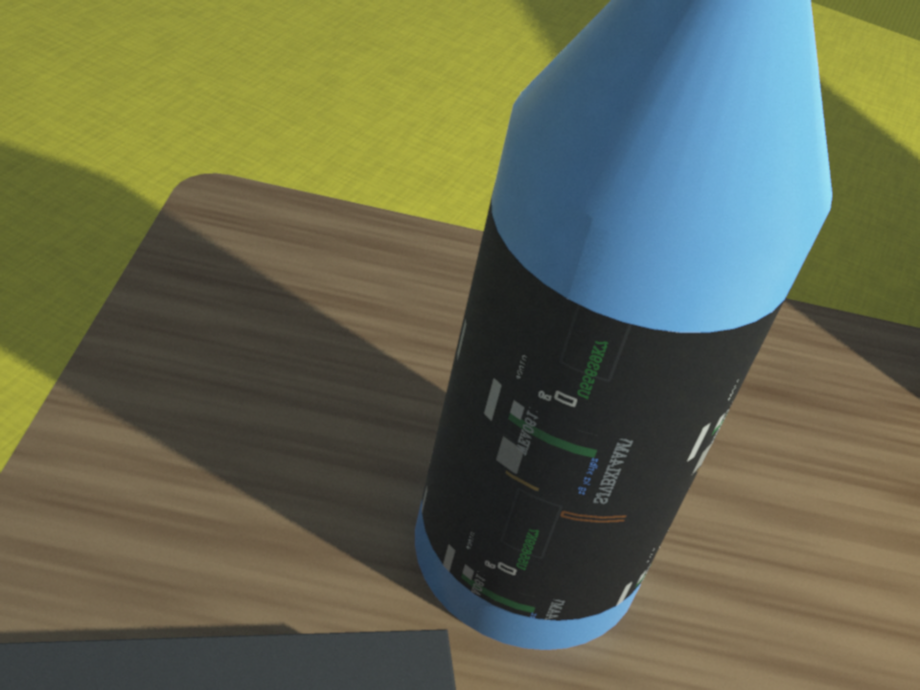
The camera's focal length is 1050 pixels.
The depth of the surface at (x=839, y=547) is 333 millimetres.
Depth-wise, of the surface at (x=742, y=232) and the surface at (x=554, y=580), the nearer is the surface at (x=742, y=232).
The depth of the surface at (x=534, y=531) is 254 millimetres.
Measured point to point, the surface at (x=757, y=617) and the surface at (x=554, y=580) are 80 millimetres apart.
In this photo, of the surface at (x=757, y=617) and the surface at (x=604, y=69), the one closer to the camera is the surface at (x=604, y=69).
